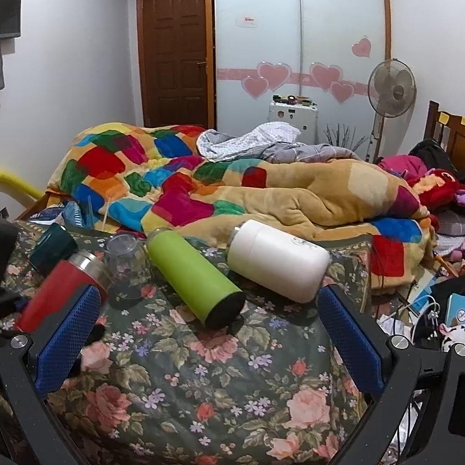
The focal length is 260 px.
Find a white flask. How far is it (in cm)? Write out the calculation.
Pixel: (278, 259)
Opposite edges: (263, 287), (287, 233)
Size in the image = sqrt((287 - 263)^2 + (287 - 233)^2) = 59 px
True size: about 8.1 cm
Depth = focal length * true size / size in the image = 260 * 8.1 / 59 = 35.7 cm
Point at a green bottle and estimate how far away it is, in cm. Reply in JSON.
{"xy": [197, 276], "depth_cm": 32.7}
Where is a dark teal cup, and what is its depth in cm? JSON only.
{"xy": [53, 244], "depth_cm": 39.6}
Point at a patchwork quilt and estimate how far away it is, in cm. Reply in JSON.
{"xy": [214, 188], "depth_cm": 81.5}
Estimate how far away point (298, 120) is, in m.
1.69
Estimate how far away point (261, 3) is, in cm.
154.1
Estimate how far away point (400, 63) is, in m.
1.14
